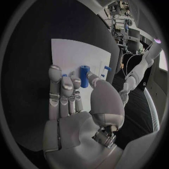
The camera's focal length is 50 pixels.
quick q: the cylinder at pixel (84, 75) under 8cm from the cam?
A. Yes B. No
Answer: B
The board at pixel (67, 52) and the spot at pixel (44, 58): which of them is farther from the lens?
A. the board at pixel (67, 52) B. the spot at pixel (44, 58)
Answer: A
is the camera less than 6cm away from the spot at pixel (72, 53)
A. No B. Yes
Answer: A
What's the range from the camera to the spot at pixel (84, 100)?
A. 13.8cm B. 47.5cm C. 25.6cm D. 7.5cm
Answer: C
Guess how far the spot at pixel (101, 70) is from the lens.
A. 110.9cm B. 69.5cm C. 43.5cm D. 27.3cm
Answer: D
Need depth of the spot at pixel (82, 58) from the camera.
A. 45.2cm B. 26.4cm C. 15.4cm
Answer: C
